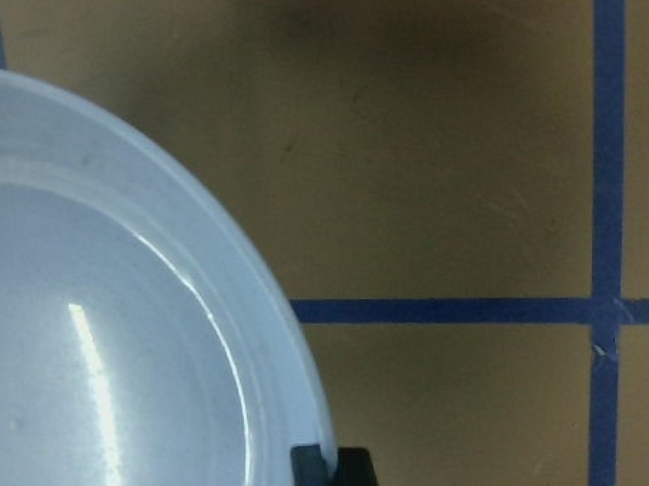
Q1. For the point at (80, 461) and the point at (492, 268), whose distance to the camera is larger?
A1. the point at (492, 268)

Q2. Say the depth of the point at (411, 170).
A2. 0.248 m

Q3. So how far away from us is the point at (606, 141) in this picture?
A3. 0.234 m

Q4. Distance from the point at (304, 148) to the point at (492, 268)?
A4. 0.084 m

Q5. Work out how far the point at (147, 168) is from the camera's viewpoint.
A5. 0.155 m

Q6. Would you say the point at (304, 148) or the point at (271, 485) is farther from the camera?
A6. the point at (304, 148)

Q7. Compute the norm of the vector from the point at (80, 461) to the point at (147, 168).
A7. 0.088 m

